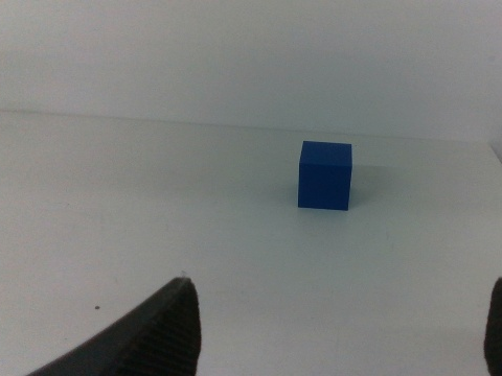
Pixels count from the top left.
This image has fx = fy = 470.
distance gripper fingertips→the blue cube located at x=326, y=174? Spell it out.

thirteen inches

